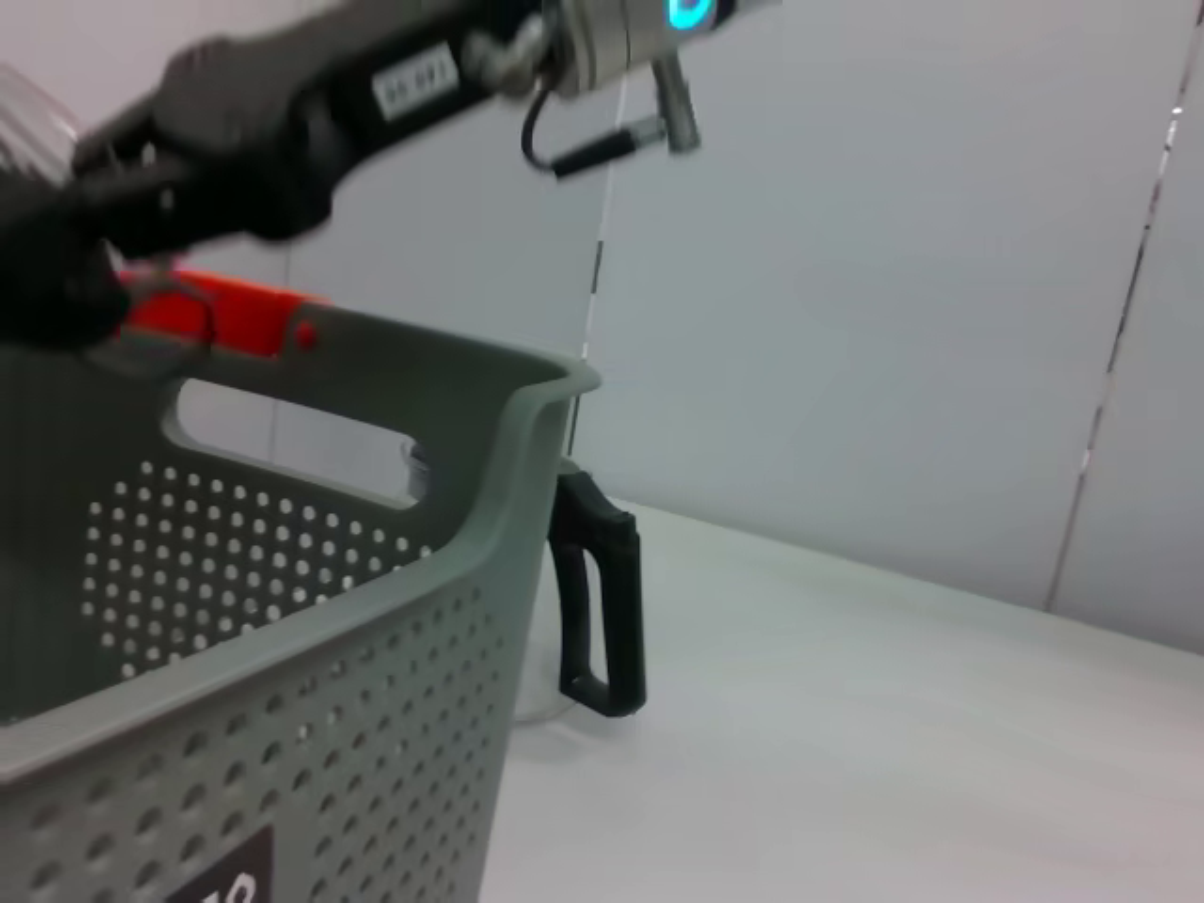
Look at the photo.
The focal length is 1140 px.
At full length, the black handle measures close to 0.11 m.
